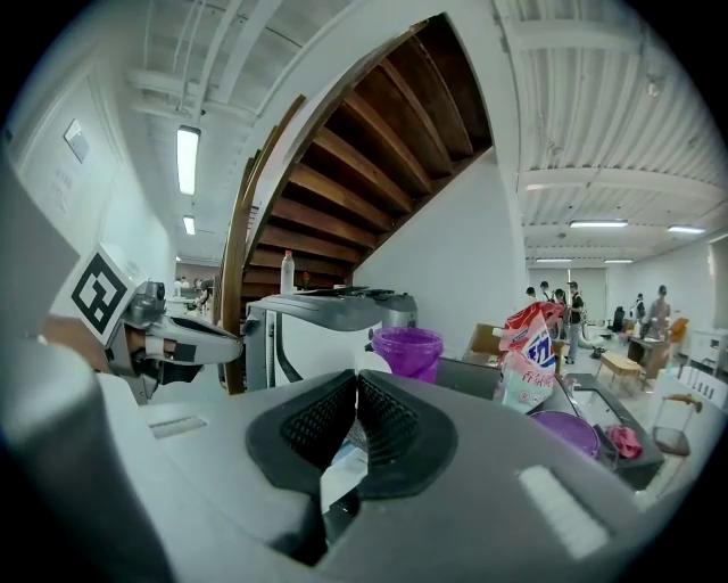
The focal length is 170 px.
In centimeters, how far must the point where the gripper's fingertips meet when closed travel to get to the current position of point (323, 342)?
52.0

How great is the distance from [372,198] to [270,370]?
4.688ft

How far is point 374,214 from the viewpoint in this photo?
4.951 ft

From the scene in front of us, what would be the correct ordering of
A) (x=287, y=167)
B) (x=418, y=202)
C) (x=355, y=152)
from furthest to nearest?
1. (x=418, y=202)
2. (x=355, y=152)
3. (x=287, y=167)

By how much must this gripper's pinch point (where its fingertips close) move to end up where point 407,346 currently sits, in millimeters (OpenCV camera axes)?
(97, 63, 210)

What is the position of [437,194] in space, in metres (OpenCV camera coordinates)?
(0.728, -0.886, 1.453)

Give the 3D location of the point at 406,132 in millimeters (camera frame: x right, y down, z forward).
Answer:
(314, -1067, 934)

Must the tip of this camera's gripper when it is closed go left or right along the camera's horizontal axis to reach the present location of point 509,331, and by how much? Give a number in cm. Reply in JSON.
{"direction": "right", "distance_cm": 37.5}

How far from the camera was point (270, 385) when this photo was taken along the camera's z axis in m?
0.647

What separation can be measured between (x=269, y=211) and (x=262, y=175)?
1.474 feet

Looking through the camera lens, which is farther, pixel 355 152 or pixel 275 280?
pixel 275 280

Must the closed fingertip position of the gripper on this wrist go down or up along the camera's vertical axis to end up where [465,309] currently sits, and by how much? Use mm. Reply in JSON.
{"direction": "down", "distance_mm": 144}

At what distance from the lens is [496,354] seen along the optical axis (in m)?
0.832

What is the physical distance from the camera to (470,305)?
4.396 ft

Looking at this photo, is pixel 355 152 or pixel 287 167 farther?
pixel 355 152

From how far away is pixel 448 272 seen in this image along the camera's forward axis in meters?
1.449

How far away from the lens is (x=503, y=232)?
1.167 m

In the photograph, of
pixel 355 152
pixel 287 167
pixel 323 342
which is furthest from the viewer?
pixel 355 152

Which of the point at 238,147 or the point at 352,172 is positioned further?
the point at 238,147

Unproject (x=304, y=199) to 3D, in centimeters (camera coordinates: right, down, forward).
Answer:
(-42.6, -64.9, 117.1)

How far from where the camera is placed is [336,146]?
0.857 meters

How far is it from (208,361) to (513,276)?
1732 mm

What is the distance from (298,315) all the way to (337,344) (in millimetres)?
179

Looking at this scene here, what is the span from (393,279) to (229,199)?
2.803 m

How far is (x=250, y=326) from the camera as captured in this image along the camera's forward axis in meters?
0.748

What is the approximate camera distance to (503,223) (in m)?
1.160

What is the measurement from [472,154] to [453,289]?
4.139ft
